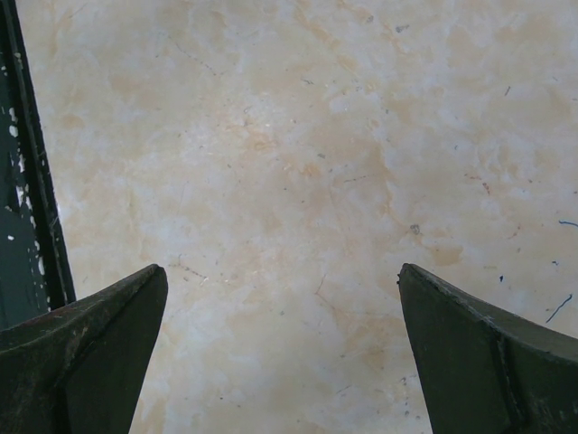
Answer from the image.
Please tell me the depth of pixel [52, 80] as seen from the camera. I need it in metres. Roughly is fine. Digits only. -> 0.35
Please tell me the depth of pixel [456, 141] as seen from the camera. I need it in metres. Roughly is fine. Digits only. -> 0.28
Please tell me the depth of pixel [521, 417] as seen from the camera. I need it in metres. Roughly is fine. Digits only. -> 0.07
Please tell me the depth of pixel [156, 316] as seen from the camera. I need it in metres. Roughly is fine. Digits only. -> 0.14
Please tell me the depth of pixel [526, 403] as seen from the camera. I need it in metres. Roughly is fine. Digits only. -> 0.07
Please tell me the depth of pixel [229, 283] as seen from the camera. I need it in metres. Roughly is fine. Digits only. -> 0.29
